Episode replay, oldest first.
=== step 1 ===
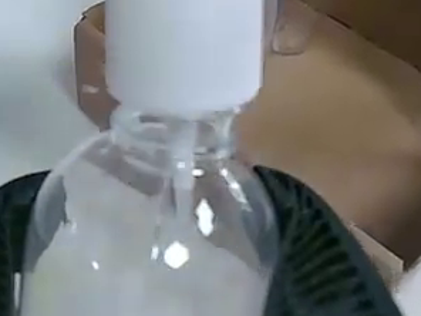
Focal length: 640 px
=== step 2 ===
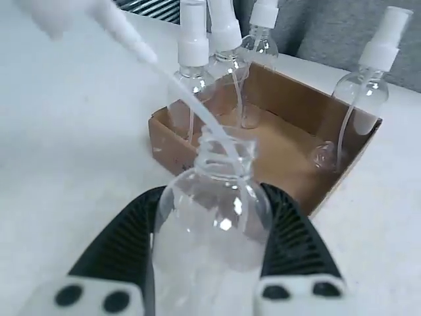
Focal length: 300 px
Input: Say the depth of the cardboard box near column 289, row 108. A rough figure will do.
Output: About 35 cm
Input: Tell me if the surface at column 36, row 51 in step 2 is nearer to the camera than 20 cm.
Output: No
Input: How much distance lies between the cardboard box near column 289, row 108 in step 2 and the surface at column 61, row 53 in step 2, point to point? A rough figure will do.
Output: About 37 cm
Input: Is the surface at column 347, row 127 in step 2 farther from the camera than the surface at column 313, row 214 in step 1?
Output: Yes
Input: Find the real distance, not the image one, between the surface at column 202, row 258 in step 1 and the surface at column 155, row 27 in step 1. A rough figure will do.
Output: About 4 cm
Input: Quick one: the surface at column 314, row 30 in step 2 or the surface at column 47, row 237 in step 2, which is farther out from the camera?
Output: The surface at column 314, row 30 in step 2
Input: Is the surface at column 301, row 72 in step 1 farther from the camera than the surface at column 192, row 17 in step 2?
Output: Yes
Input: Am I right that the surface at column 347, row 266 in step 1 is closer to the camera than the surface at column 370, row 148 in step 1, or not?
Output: Yes
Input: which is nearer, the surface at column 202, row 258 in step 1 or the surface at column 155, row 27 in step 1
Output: The surface at column 155, row 27 in step 1
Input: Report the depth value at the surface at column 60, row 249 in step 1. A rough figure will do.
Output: About 11 cm
